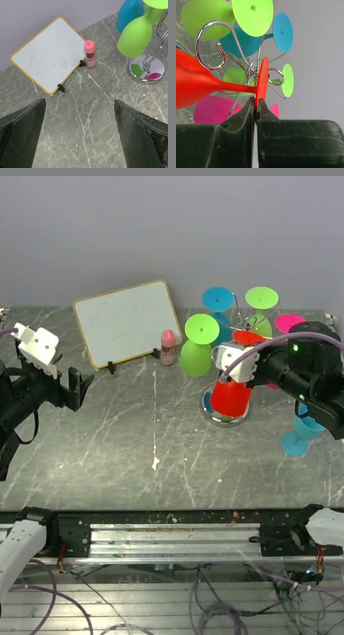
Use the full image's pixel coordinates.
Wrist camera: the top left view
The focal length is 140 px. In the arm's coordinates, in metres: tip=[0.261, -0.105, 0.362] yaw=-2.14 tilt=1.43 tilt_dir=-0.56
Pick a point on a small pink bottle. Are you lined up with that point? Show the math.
Small pink bottle: at (89, 53)
Going straight down, the gripper lands at: (93, 147)
Gap right in the image ≈ 0.002 m
Gap up in the image ≈ 0.324 m
Image right, in the arm's axes = (cos(yaw), sin(yaw)) = (cos(-2.14), sin(-2.14)) = (-0.539, -0.842)
Image up, in the arm's axes = (-sin(yaw), cos(yaw)) = (0.842, -0.539)
Move = gap right × image right + gap up × image up = 0.002 × (-0.539, -0.842) + 0.324 × (0.842, -0.539) = (0.272, -0.176) m
Target = tip + move = (0.261, -0.105) + (0.272, -0.176) = (0.533, -0.281) m
Length of the move = √(0.272² + (-0.176)²) = 0.324 m
Lined up (within 0.02 m)? 0.324 ≥ 0.02, so no
